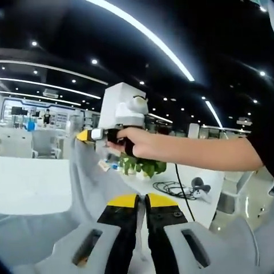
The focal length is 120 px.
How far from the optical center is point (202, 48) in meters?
1.659

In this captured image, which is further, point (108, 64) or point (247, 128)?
point (247, 128)

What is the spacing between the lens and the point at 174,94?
4.058 m

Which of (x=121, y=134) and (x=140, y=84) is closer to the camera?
(x=121, y=134)

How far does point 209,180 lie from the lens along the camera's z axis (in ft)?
3.242

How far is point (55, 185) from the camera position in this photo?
1.704 feet

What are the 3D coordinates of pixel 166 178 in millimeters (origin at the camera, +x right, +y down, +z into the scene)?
(247, 359, 969)

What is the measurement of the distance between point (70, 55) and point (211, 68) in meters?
3.643

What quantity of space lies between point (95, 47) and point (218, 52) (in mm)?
2740

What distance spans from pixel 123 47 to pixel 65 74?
2519 millimetres

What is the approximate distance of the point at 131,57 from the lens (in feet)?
8.330

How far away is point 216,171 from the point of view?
4.305ft

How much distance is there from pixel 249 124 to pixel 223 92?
9.722 ft

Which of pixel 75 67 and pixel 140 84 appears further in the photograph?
pixel 140 84

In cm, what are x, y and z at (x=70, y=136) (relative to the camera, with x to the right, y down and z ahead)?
(-173.8, -2.9, 278.9)

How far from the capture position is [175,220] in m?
0.064

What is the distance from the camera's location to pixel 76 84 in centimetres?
415.7
